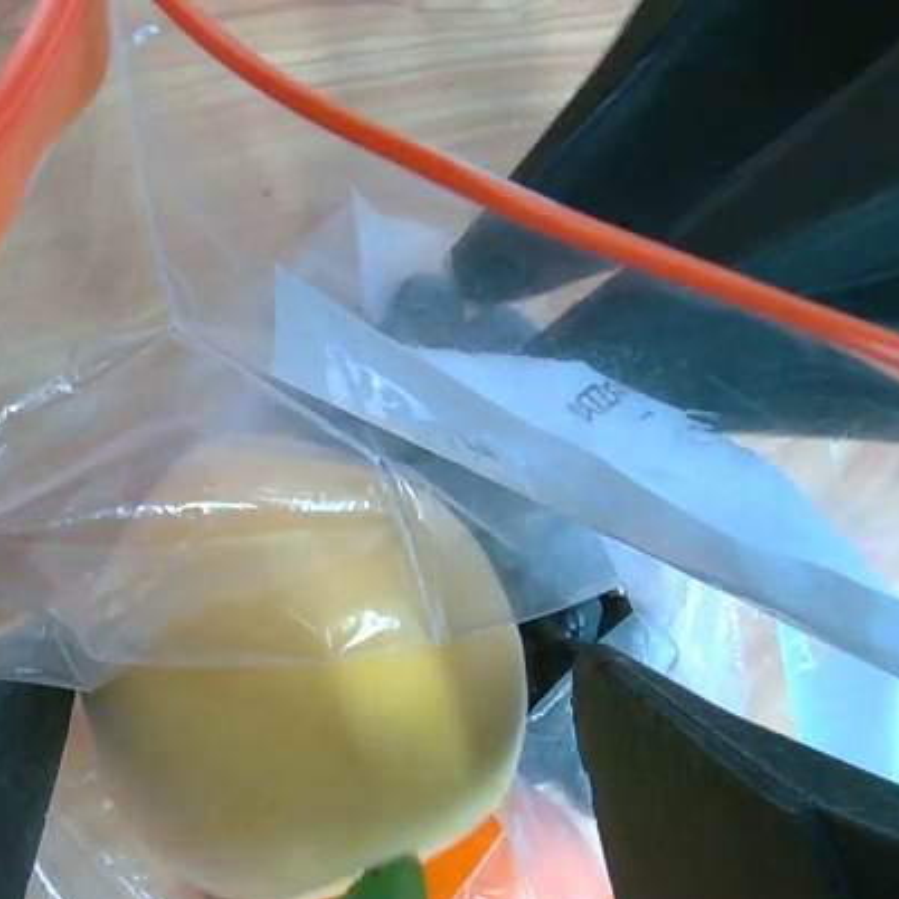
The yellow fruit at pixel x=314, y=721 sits 0.9 inches from the gripper's fingertips.
